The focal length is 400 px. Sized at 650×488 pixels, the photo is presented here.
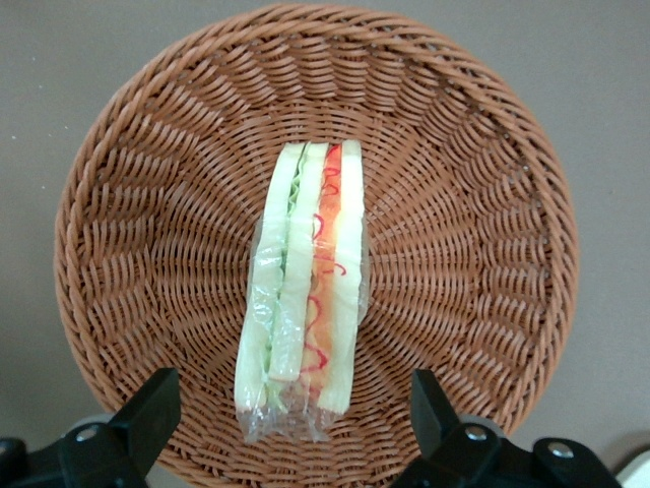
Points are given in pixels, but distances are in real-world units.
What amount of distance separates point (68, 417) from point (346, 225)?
0.27 metres

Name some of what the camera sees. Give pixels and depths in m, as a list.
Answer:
- sandwich (302, 288): 0.167 m
- round reddish-brown basket (122, 233): 0.242 m

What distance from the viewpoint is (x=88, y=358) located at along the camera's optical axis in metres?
0.23

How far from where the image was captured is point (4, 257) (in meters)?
0.28

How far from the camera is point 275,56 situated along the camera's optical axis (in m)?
0.21

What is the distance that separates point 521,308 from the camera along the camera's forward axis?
23.3cm

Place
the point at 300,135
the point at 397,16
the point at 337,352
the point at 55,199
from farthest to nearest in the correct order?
the point at 55,199 > the point at 300,135 > the point at 397,16 > the point at 337,352

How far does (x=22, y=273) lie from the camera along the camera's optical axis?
0.912 ft

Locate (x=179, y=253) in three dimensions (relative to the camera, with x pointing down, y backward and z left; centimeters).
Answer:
(0.3, -26.1, 9.9)

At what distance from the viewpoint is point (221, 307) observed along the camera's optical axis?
0.873 feet

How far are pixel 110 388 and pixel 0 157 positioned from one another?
0.18 m

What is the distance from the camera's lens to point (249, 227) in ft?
0.84

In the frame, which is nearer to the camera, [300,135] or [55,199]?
[300,135]

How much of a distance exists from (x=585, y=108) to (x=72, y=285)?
1.109 feet

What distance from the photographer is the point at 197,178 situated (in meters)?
0.25

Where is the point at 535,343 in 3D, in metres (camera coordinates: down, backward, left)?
(0.054, -0.224, -0.119)

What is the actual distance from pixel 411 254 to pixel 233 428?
16.7cm

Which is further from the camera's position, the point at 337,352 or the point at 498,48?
the point at 498,48
